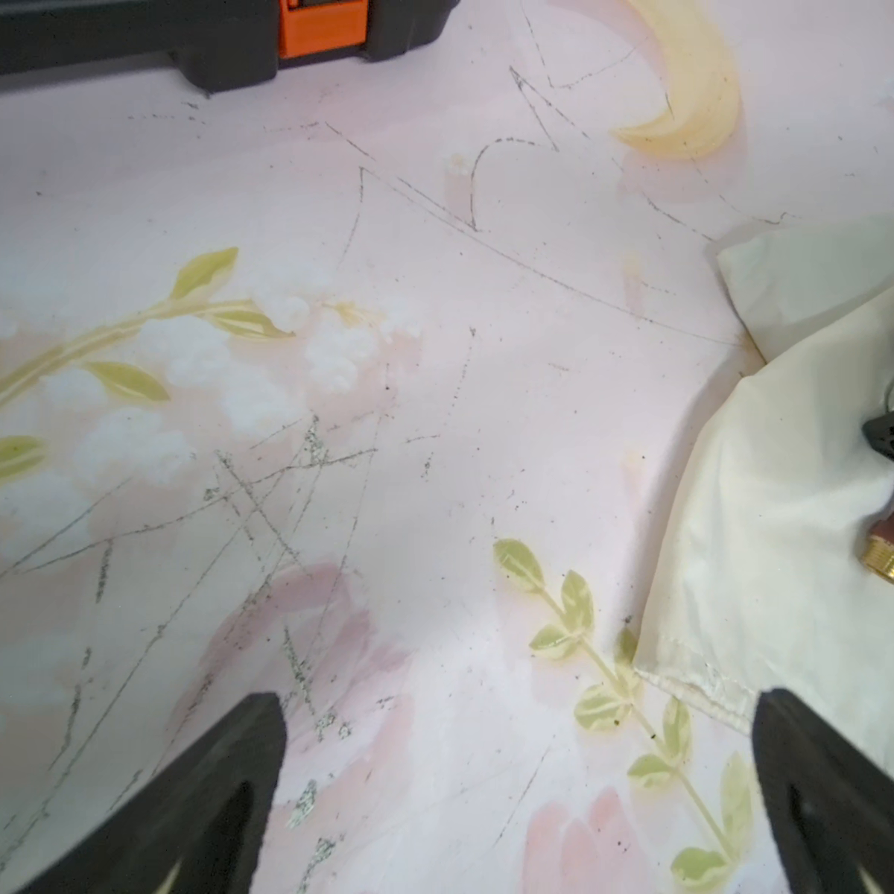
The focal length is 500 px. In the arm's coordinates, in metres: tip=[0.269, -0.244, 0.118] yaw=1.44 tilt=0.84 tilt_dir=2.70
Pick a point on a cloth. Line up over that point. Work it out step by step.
Cloth: pixel (768, 609)
Where the gripper would land: (432, 666)
Gap right in the image ~ 0.165 m
Gap up in the image ~ 0.018 m
Image right, in the arm's axes = (cos(yaw), sin(yaw)) = (cos(1.44), sin(1.44)) = (0.130, 0.991)
Image up, in the arm's axes = (-sin(yaw), cos(yaw)) = (-0.991, 0.130)
Move = gap right * image right + gap up * image up = 0.165 * (0.130, 0.991) + 0.018 * (-0.991, 0.130) = (0.004, 0.166) m
New position = tip + move = (0.269, -0.244) + (0.004, 0.166) = (0.273, -0.078) m
Length of the move = sqrt(0.004**2 + 0.166**2) = 0.166 m
Lined up to begin with (within 0.02 m)? 0.166 >= 0.02, so no
